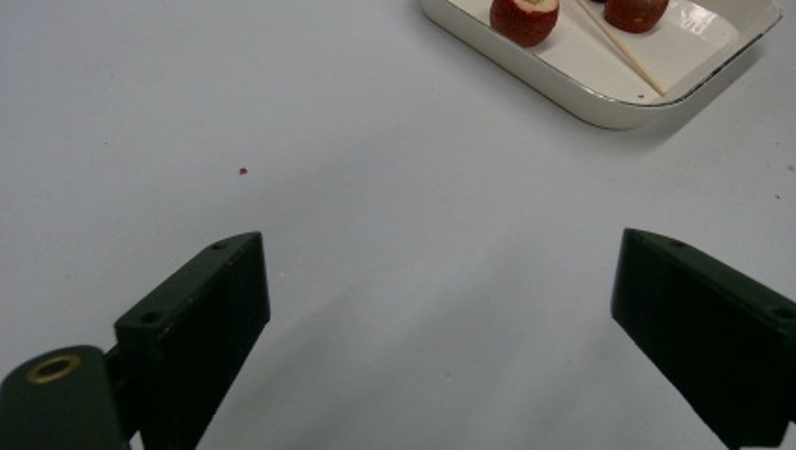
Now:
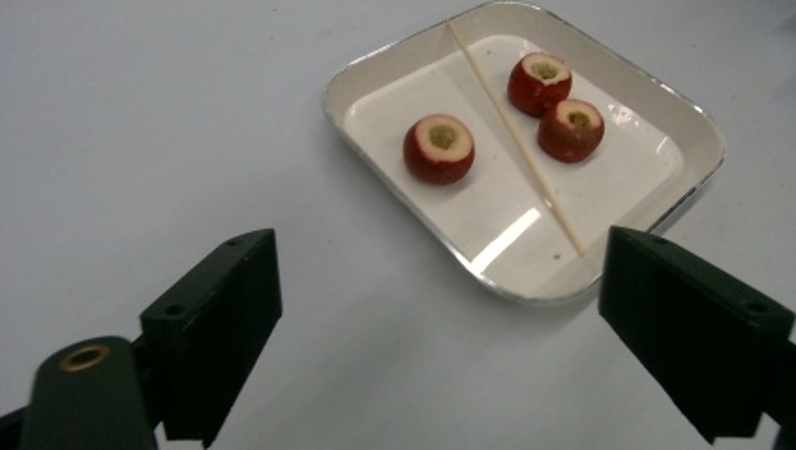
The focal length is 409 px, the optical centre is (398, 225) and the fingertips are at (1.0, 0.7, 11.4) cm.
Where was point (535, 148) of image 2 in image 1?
[605, 22]
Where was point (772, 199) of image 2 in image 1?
out of view
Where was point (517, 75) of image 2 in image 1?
out of view
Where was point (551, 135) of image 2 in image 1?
[621, 4]
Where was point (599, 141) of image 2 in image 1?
[665, 8]
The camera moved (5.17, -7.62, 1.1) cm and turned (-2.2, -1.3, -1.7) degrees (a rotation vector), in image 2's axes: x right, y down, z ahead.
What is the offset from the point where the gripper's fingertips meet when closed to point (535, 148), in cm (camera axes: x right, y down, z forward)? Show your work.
Match in image 1: (605, 22)
Lens distortion: small
With the camera's turn undone = (605, 22) rotated by (2.2, 1.3, 1.7) degrees = (628, 6)
Shift in y = 6 − 148 = -142 px
Pixels from centre = 6 − 225 = -219 px
Depth = (focal length × move down − pixels from centre × move ahead) ÷ shift = (409 × (-7.62) − (-219) × 1.1) ÷ (-142) = (-3116.58 − (-240.9)) ÷ (-142) = -2875.68 ÷ (-142) = 20.3 cm
Right of the camera = (x − centre x) × depth ÷ focal length = (535 − 398) × 20.3 ÷ 409 = 6.8 cm
Down from the camera = (y − centre y) × depth ÷ focal length = (148 − 225) × 20.3 ÷ 409 = -3.8 cm
Offset = (right, down, depth) − fingertips = (6.8, -3.8, 20.3) − (1.0, 0.7, 11.4) = (5.8, -4.5, 8.9) cm
Is that point where the fingertips would close? no
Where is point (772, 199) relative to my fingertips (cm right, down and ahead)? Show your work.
Match in image 1: out of view, so can't triangulate
Depth ≈ 19.4 cm
Right of the camera ≈ 17.9 cm
Down from the camera ≈ -1.2 cm
Offset = (right, down, depth) − fingertips = (17.9, -1.2, 19.4) − (1.0, 0.7, 11.4) = (16.9, -1.9, 8.0) cm
Is that point where the fingertips would close? no
